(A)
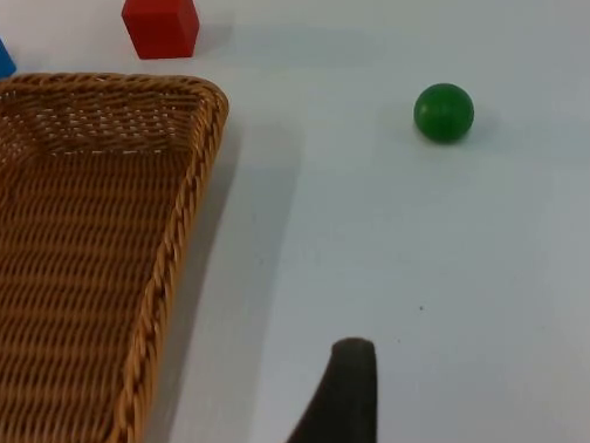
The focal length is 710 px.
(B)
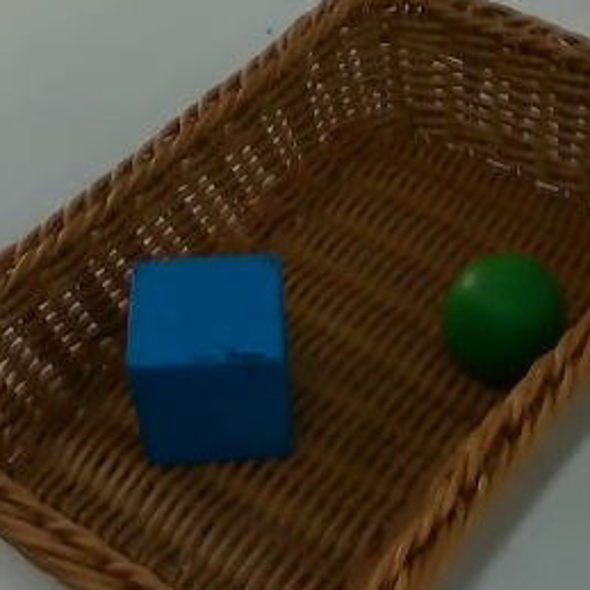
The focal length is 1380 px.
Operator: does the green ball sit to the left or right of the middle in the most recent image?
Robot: right
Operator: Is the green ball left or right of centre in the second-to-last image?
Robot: right
